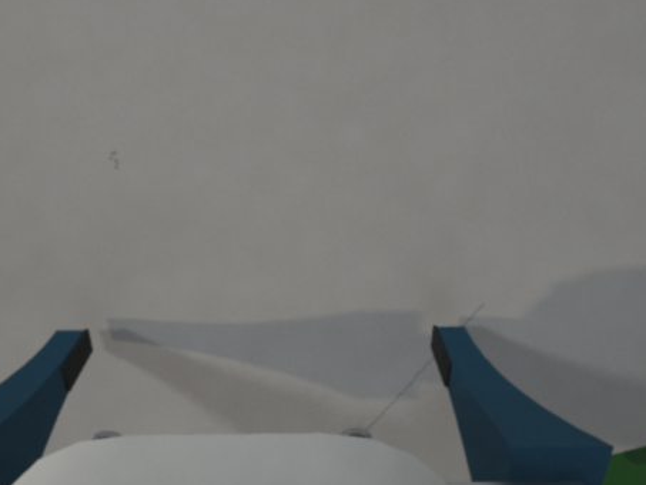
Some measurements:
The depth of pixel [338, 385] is 0.15 m.
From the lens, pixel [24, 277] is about 0.13 m away.
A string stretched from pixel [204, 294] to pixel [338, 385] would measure 0.04 m.
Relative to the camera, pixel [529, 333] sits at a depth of 0.14 m.
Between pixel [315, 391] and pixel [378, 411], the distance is 0.02 m.
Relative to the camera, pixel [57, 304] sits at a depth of 0.14 m.
